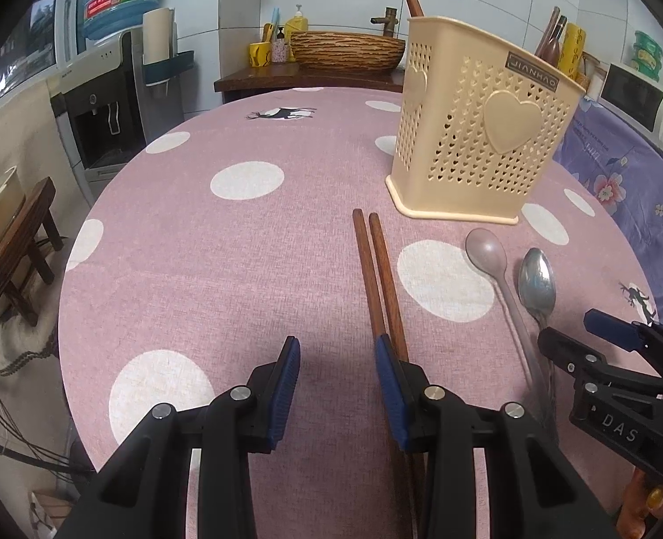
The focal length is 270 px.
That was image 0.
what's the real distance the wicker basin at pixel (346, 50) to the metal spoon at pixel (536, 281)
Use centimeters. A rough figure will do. Roughly 77 cm
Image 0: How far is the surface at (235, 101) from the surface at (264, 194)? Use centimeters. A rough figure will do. Roughly 35 cm
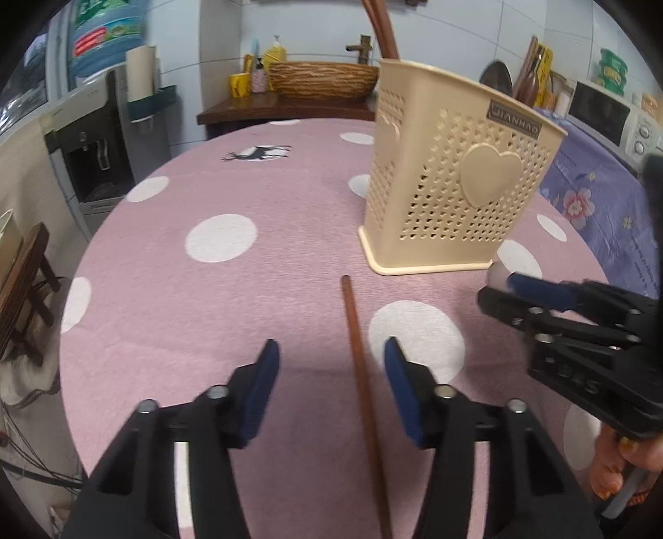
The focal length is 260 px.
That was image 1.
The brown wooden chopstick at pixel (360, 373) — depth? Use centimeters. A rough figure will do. Roughly 15 cm
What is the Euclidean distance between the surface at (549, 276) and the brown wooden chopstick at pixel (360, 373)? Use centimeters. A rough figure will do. Roughly 26 cm
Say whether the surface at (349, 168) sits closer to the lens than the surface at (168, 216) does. No
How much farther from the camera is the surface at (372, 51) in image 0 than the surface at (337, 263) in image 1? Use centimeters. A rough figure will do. 38 cm
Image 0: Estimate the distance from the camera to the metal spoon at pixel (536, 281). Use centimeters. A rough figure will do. Roughly 15 cm
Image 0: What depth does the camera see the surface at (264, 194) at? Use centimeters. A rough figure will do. Roughly 22 cm
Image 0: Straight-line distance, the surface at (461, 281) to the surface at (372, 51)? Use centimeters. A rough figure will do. Roughly 77 cm
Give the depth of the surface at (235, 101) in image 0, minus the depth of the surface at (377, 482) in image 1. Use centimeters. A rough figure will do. 32 cm
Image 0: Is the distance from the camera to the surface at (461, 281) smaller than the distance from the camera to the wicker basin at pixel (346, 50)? Yes
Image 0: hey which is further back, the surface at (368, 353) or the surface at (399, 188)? The surface at (399, 188)
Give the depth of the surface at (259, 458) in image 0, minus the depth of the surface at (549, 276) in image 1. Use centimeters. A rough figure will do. -13 cm
